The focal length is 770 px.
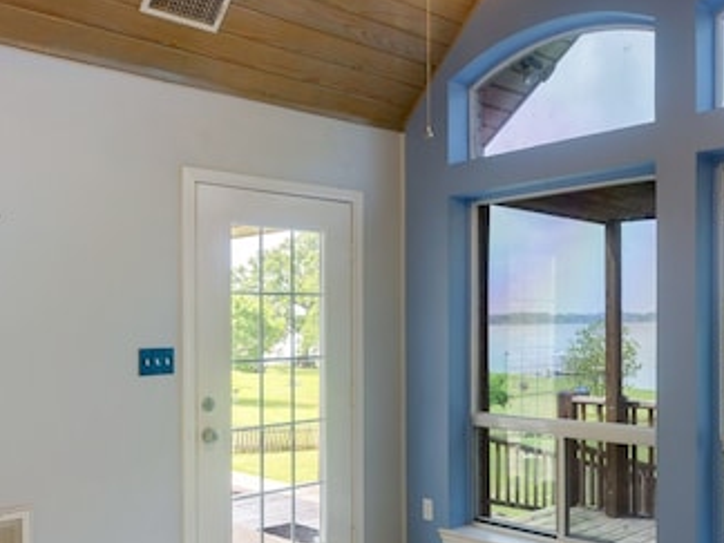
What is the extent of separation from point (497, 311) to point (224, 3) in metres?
2.03

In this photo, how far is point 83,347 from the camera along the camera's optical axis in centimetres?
324

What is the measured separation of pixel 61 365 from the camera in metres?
3.18

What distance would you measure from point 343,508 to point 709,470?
188cm

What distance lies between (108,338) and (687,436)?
247 cm

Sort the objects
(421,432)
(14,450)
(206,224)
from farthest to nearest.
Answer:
(421,432) > (206,224) > (14,450)

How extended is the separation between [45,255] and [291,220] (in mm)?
1189

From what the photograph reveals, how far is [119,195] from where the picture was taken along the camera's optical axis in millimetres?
3399

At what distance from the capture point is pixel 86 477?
322 cm

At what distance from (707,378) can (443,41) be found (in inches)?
86.3

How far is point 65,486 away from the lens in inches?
125

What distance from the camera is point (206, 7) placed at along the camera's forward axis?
3360 millimetres

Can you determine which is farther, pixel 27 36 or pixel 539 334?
pixel 539 334

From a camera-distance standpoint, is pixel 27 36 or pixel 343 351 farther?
pixel 343 351

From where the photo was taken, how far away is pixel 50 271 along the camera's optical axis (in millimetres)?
3179

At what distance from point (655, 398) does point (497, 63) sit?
1.95 m

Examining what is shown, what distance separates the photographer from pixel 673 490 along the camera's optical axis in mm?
3170

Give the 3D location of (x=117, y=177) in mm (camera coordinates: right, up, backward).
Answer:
(-1015, 381, -3399)

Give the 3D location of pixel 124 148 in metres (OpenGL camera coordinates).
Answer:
(-0.99, 0.50, -3.43)

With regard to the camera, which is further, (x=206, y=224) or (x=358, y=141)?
(x=358, y=141)

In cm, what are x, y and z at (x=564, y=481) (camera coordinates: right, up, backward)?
(103, -107, -379)

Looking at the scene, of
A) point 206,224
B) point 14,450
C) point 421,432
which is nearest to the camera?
point 14,450

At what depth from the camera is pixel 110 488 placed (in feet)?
10.8
